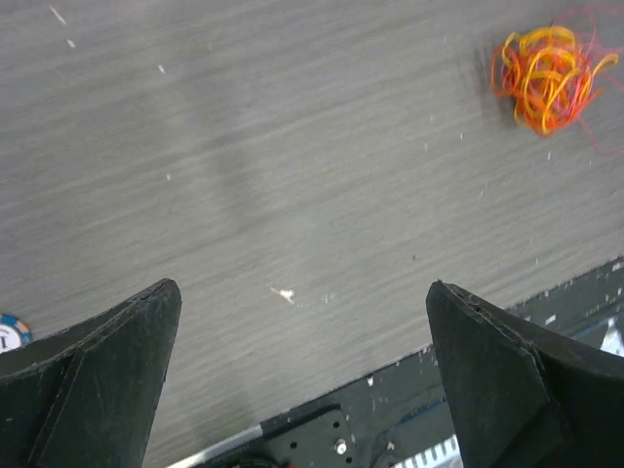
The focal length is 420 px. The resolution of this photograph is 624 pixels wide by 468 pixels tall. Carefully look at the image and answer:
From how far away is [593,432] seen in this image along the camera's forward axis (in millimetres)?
63

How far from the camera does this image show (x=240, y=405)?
350 millimetres

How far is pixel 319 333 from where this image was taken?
35.6cm

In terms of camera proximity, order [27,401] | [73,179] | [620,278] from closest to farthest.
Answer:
[27,401], [73,179], [620,278]

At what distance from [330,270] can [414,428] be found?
18.2 cm

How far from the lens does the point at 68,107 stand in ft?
0.912

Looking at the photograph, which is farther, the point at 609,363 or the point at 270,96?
the point at 270,96

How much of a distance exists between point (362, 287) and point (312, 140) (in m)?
0.128

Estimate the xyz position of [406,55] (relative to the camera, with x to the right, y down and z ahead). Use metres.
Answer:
(0.074, -0.141, 0.329)

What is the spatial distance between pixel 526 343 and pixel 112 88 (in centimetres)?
29.1

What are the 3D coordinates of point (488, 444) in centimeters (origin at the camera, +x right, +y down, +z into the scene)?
(4.2, 5.0, 9.9)

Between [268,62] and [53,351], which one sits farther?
[268,62]

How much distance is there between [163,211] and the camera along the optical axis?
0.306m

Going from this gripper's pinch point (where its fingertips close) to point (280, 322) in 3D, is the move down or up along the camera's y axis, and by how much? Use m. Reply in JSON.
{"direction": "down", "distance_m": 0.053}

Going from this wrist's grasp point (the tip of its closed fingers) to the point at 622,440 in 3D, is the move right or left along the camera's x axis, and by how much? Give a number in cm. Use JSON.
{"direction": "right", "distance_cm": 4.6}

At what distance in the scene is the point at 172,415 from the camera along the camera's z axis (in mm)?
336

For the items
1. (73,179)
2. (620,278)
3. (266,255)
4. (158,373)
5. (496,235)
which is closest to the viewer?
(158,373)

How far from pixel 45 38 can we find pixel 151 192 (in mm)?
115

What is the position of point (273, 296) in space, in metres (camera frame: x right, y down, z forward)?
(-0.031, 0.051, 0.339)

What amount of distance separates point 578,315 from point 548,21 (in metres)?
0.285

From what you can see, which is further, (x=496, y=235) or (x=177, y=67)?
(x=496, y=235)

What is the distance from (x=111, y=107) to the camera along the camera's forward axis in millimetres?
284

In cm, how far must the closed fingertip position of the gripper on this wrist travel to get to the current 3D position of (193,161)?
19.0

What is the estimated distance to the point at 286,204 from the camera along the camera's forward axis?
1.075ft

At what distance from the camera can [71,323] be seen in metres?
0.304

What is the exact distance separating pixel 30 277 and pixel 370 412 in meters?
0.295

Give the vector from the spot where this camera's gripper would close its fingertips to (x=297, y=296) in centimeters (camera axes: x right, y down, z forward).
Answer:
(-1.0, 3.3, 19.5)
